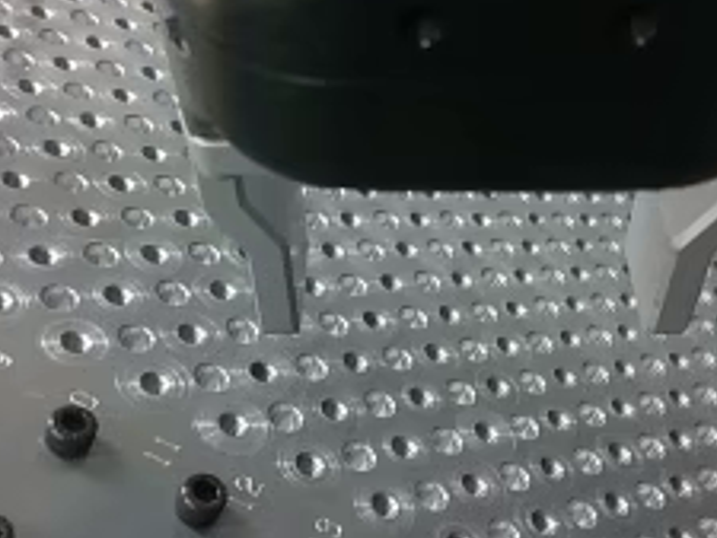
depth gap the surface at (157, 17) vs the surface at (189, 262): 90 mm
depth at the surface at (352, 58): 81 mm
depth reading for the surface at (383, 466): 234 mm
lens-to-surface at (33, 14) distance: 323 mm
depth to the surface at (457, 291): 302 mm
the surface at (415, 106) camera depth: 85 mm
